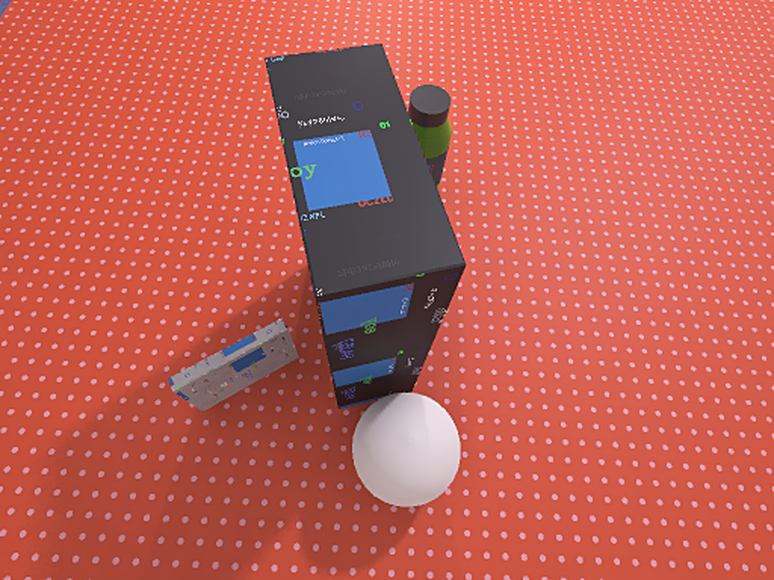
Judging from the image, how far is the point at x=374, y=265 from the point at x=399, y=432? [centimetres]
13
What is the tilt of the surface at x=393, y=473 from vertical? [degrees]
53
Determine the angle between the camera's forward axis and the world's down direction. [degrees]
26
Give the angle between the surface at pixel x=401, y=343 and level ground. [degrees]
90
